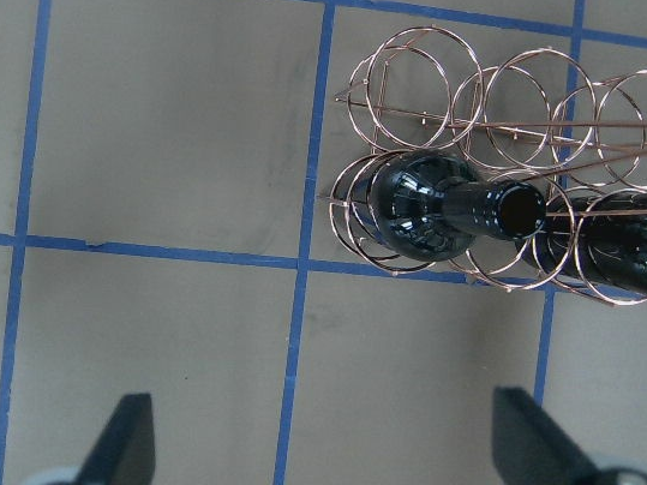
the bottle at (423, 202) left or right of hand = right
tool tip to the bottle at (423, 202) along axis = 17.3 centimetres
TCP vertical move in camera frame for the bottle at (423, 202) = up
